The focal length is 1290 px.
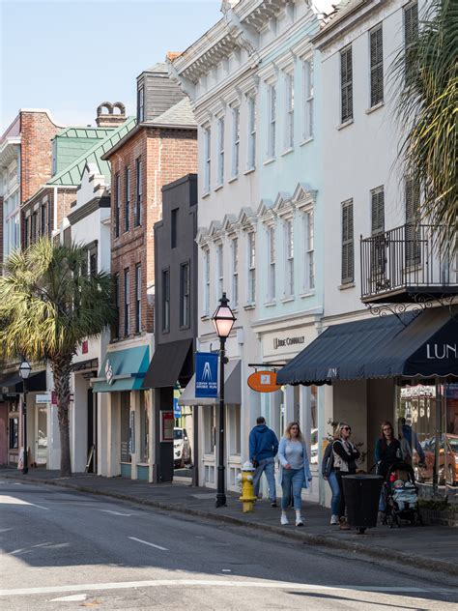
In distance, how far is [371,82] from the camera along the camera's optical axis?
24953mm

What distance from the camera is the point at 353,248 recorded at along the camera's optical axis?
25.5 m

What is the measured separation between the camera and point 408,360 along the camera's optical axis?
20000 millimetres

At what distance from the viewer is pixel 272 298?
1209 inches

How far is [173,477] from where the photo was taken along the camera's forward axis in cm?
3912

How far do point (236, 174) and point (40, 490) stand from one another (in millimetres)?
11215

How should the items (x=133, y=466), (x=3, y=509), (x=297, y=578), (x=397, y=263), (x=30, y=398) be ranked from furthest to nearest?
(x=30, y=398) → (x=133, y=466) → (x=3, y=509) → (x=397, y=263) → (x=297, y=578)

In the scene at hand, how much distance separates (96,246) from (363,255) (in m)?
25.2

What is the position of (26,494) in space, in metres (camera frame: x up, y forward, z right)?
(-5.10, 34.81, -5.46)

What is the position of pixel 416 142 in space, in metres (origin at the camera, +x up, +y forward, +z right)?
(1.98, 15.65, 2.28)

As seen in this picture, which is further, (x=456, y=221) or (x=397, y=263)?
(x=397, y=263)

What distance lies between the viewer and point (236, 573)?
15156 mm

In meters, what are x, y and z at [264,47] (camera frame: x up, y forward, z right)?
(6.30, 31.53, 0.86)

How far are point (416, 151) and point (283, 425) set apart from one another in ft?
50.8

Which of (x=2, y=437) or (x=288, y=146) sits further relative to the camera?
(x=2, y=437)

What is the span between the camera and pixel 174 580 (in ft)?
46.7

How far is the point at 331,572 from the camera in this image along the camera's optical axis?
15.6 meters

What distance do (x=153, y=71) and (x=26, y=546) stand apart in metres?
28.4

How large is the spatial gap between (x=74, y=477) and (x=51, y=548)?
88.2ft

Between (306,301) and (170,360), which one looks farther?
(170,360)

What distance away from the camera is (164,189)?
39188 millimetres

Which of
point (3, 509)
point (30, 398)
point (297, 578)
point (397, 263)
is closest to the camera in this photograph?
point (297, 578)

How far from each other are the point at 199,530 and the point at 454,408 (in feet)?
16.0
